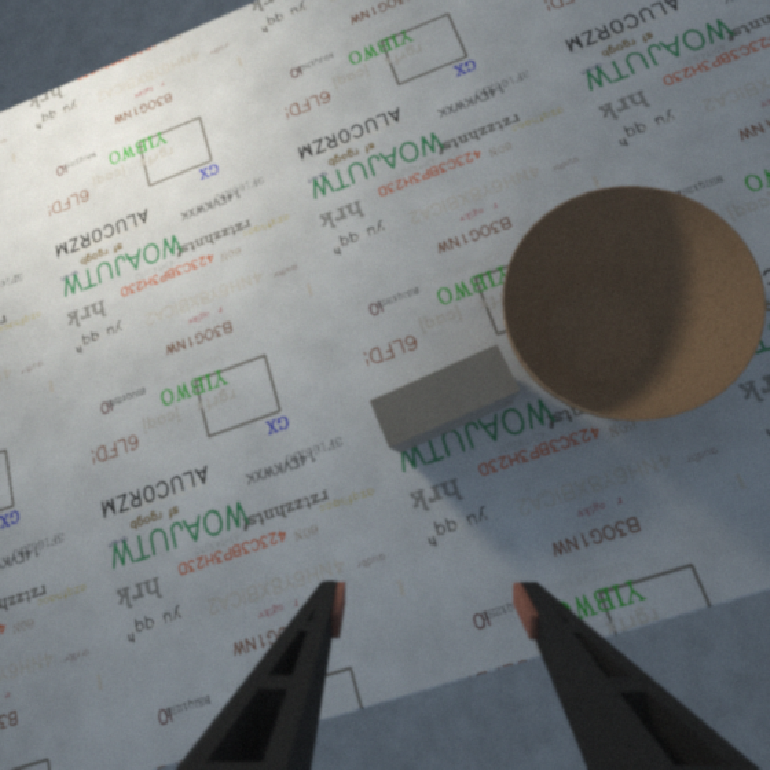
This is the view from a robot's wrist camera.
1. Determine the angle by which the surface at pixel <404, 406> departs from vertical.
90 deg
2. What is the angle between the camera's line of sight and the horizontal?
76 deg
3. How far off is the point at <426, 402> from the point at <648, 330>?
0.19 m
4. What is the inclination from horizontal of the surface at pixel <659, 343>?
46 deg
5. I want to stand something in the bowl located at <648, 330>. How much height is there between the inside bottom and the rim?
0.08 m
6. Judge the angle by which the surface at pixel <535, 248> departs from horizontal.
70 deg
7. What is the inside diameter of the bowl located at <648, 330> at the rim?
0.16 m
